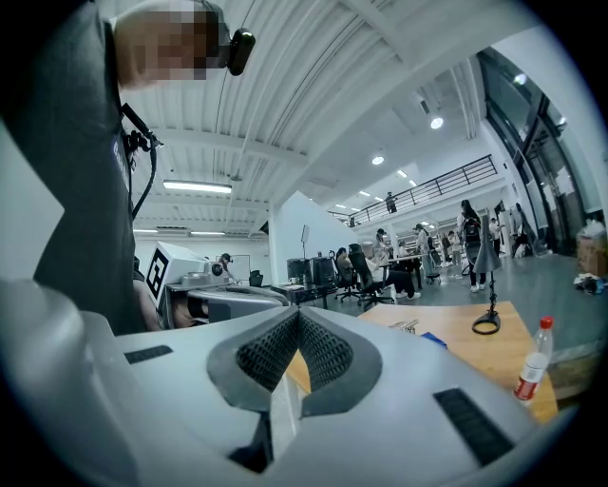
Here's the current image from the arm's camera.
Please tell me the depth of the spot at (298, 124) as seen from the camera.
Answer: 1.55 m
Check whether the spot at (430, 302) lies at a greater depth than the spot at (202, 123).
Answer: yes
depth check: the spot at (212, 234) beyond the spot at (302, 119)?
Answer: yes
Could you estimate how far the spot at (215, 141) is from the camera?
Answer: 1.43 m
